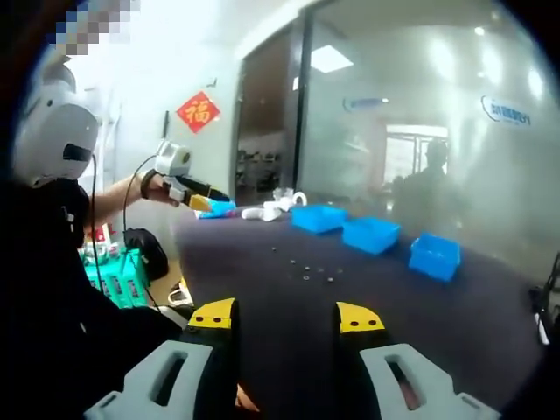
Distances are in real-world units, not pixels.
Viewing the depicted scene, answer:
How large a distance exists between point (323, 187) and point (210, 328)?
0.91 meters

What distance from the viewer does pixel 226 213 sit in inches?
24.53

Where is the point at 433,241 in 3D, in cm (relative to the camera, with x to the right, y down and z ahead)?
(38.8, 7.1, 38.8)

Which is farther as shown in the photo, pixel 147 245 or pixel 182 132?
pixel 182 132

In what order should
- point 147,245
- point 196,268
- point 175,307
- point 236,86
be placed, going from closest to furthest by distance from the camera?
point 196,268, point 175,307, point 147,245, point 236,86

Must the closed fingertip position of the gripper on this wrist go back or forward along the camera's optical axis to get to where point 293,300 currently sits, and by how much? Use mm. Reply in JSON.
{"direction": "forward", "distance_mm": 111}

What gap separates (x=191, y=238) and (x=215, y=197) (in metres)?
0.13

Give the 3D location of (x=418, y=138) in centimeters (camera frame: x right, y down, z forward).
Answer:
(47.8, -28.7, 52.4)

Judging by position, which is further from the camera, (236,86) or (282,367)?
(236,86)

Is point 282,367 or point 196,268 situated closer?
point 282,367

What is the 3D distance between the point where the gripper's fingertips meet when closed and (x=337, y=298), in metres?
0.15

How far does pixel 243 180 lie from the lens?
1.76 m

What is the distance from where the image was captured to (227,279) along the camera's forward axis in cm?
27.3

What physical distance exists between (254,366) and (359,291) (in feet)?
0.64

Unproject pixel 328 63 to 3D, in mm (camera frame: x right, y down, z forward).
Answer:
(213, -837, 749)

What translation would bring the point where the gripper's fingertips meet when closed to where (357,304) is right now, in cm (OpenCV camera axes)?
(8.4, 7.0, 10.1)

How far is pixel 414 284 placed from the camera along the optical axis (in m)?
0.27

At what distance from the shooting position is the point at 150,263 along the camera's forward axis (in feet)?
3.94

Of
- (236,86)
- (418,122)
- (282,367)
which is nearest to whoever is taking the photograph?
(282,367)

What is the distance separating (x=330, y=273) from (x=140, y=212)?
1818 millimetres

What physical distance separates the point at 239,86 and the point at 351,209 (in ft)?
5.58

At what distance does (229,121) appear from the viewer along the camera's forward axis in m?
1.61

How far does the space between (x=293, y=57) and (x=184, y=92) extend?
1.12 m

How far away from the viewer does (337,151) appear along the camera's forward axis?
2.724ft

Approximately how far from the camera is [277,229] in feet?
1.78

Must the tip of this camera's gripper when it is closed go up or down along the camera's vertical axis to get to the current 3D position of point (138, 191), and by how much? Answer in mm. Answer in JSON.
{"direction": "up", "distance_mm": 109}

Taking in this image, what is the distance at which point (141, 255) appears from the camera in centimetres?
112.6
